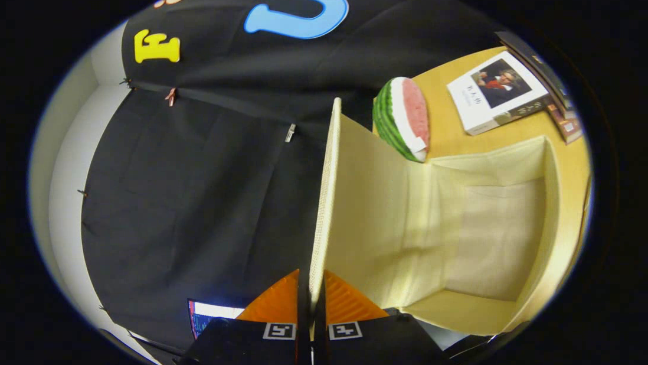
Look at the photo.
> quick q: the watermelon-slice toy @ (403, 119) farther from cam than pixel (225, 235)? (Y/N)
N.
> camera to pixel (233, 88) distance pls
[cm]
Roughly 74.0 cm from the viewpoint.
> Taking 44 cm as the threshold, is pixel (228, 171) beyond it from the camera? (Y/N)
Y.
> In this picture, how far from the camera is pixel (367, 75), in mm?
About 640 mm.
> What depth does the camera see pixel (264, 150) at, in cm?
I'd say 86.9 cm.
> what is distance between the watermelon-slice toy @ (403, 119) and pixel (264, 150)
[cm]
Straight line: 65.2 cm.
